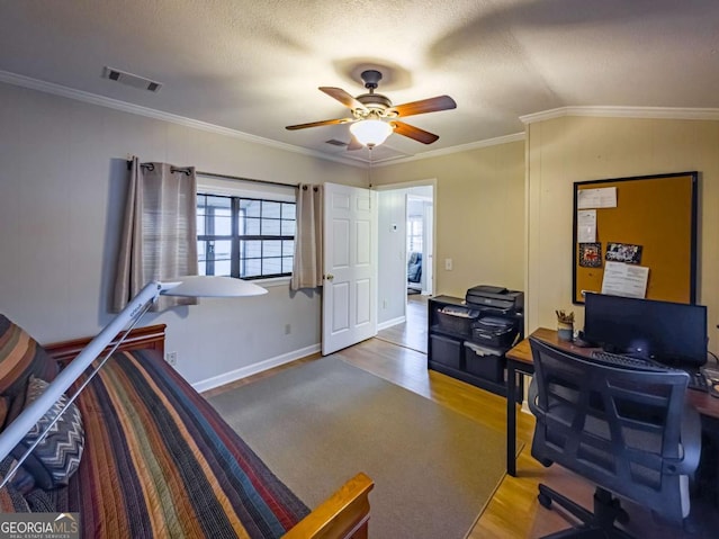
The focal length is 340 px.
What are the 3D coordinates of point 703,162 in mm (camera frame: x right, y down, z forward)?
(2079, -646, 2048)

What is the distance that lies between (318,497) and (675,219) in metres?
2.73

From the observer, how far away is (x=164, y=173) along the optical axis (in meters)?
2.73

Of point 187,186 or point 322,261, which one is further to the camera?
point 322,261

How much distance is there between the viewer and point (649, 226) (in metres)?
2.21

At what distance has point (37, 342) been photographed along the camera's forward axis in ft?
7.00

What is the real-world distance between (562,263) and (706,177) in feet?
3.03

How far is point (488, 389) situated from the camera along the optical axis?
10.2ft

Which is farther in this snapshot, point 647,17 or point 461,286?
point 461,286

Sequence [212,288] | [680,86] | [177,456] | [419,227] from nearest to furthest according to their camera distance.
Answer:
[212,288]
[177,456]
[680,86]
[419,227]

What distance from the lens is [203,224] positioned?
10.5ft

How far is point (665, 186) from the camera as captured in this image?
2.14 m

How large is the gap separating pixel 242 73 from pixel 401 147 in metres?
2.07

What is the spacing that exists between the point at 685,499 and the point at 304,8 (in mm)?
2470

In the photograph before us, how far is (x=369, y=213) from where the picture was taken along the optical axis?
14.8 ft

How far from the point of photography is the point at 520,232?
329 cm

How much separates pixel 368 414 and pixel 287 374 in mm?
1094

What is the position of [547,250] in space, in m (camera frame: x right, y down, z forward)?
(1.46, -0.15, 2.65)

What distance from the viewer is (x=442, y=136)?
329 centimetres

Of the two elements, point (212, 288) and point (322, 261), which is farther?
point (322, 261)

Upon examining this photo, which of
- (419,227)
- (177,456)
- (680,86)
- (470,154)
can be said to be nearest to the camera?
(177,456)

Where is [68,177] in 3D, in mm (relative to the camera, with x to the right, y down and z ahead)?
(-2056, -651, 2397)

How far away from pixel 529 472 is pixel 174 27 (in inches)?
121
